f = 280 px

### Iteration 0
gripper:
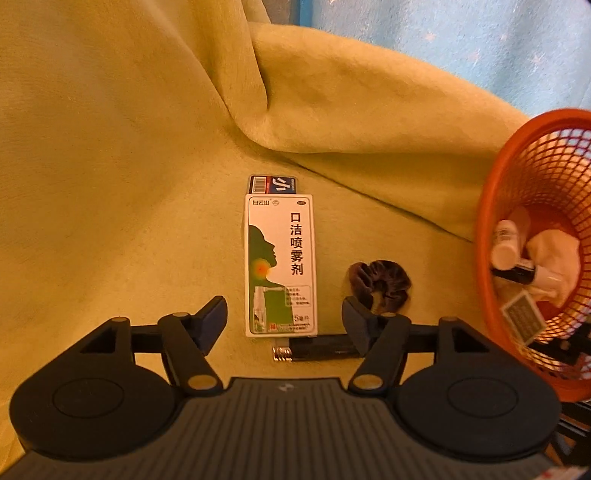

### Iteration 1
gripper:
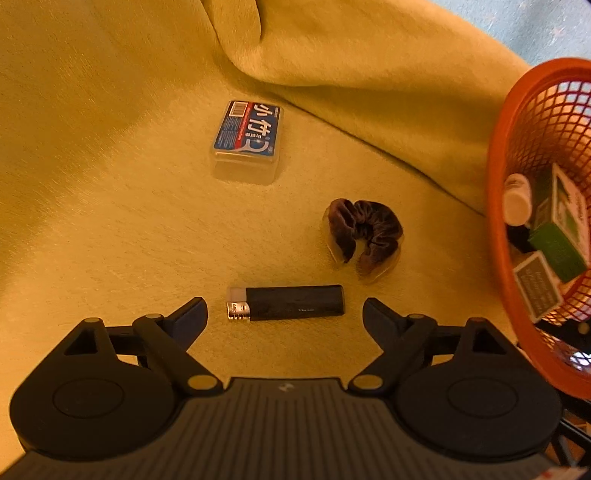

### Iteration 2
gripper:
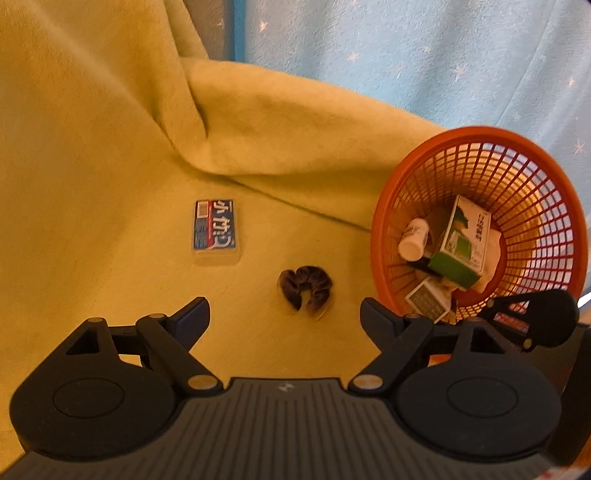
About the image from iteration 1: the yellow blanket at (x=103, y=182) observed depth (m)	0.206
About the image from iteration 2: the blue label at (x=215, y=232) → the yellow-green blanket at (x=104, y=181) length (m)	0.142
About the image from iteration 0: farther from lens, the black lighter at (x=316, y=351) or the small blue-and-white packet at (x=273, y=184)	small blue-and-white packet
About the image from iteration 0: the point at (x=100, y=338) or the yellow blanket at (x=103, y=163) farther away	yellow blanket at (x=103, y=163)
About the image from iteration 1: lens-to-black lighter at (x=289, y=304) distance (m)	0.185
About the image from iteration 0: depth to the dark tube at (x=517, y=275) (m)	0.208
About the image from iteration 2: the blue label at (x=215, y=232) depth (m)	0.310
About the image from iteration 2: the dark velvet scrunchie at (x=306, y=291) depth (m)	0.317
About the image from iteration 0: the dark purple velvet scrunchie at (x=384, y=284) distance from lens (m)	0.243
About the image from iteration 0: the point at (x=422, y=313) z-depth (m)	0.261
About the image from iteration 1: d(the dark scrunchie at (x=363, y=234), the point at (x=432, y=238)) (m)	0.087
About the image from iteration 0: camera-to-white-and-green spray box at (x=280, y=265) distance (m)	0.220
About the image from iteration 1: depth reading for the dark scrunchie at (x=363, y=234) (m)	0.203
